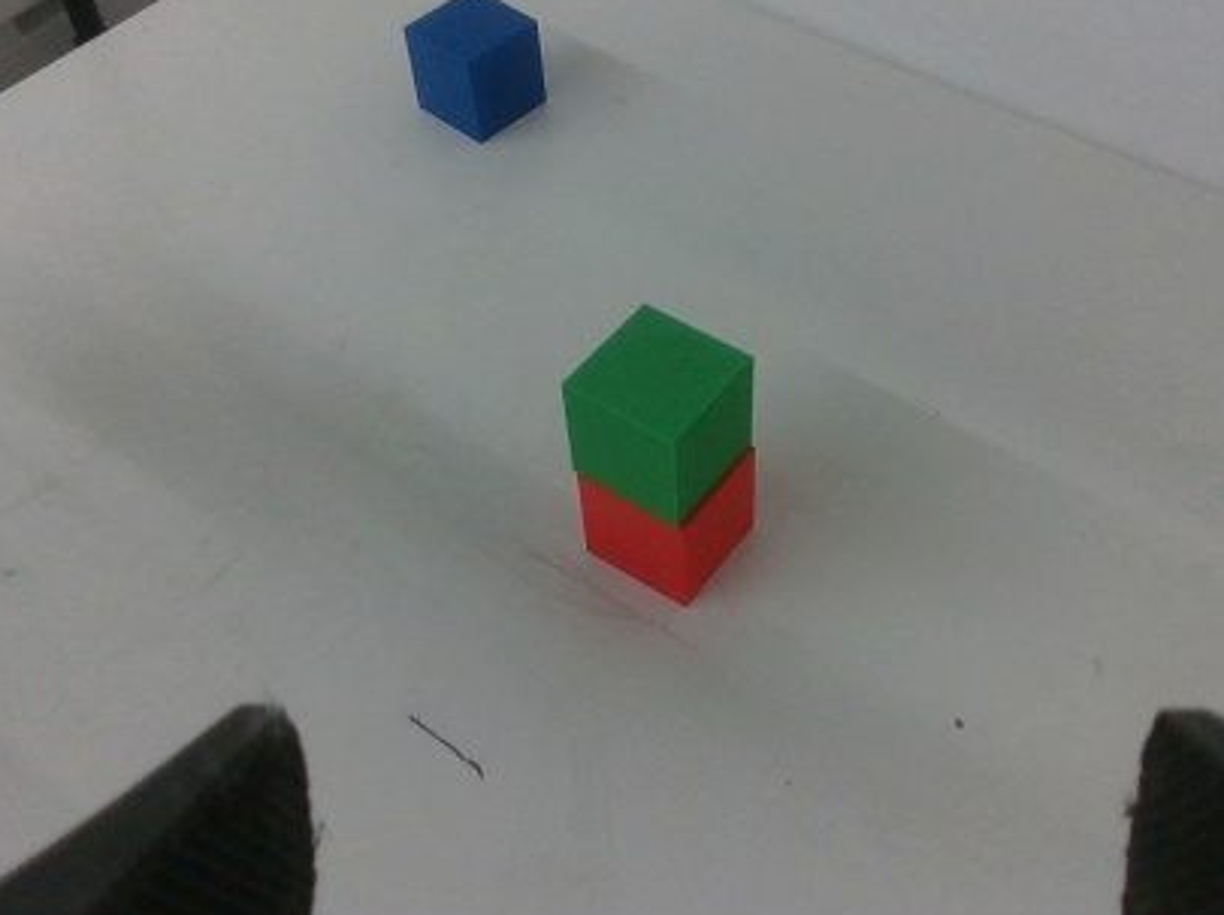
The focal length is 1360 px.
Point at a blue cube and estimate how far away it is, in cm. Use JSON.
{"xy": [476, 64], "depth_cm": 70.6}
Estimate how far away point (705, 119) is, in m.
0.755
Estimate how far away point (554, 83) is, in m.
0.782
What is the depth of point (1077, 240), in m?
0.686
